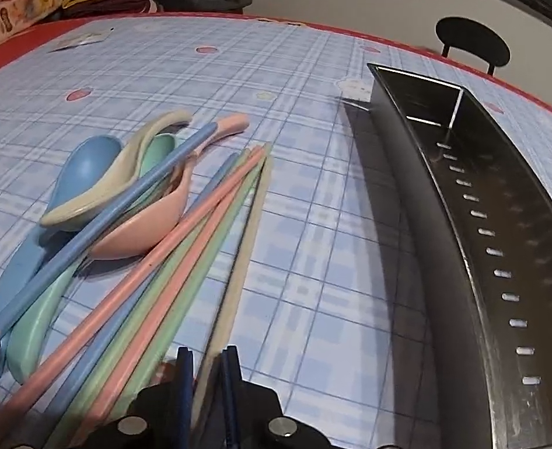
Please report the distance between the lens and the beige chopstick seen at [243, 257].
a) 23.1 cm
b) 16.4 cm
b) 16.4 cm
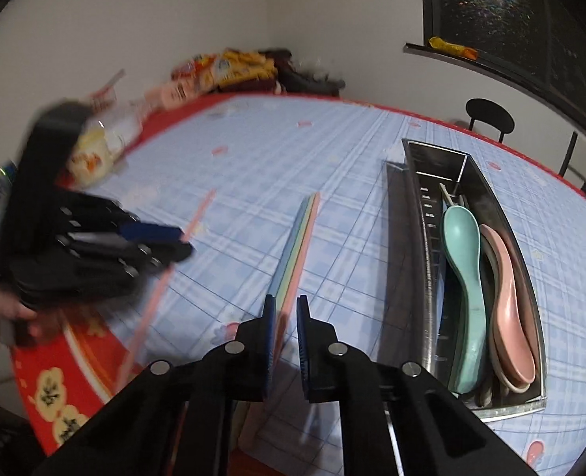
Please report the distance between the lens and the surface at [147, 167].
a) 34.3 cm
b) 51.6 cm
a) 34.3 cm
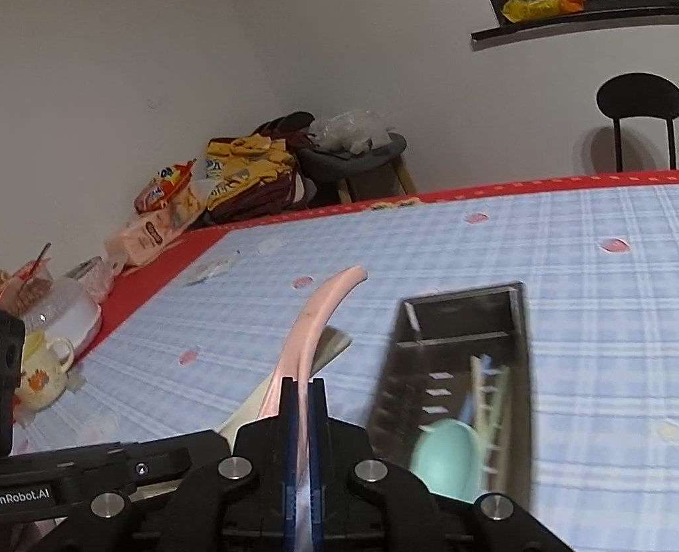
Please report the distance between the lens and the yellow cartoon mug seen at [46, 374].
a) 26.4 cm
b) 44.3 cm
b) 44.3 cm
